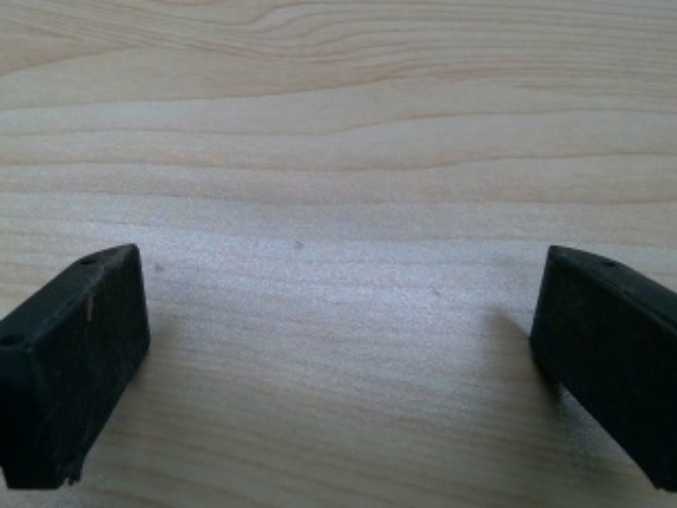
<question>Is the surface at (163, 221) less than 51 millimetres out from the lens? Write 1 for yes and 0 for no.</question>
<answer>0</answer>
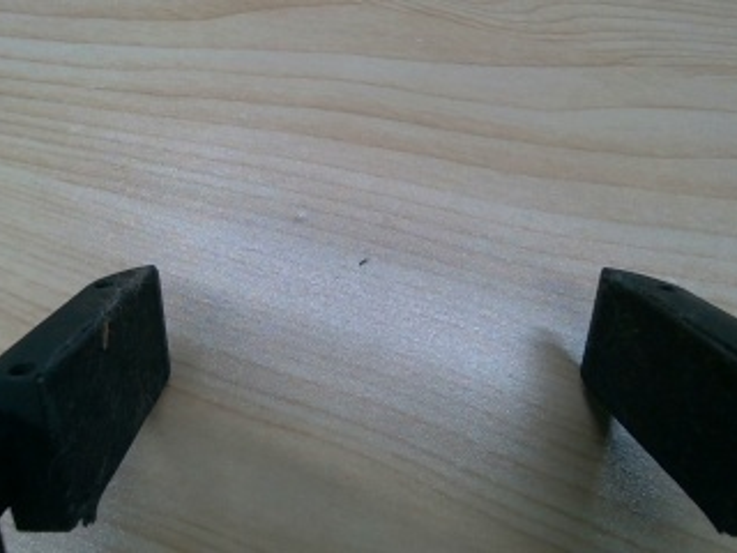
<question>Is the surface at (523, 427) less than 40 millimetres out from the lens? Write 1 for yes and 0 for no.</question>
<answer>0</answer>
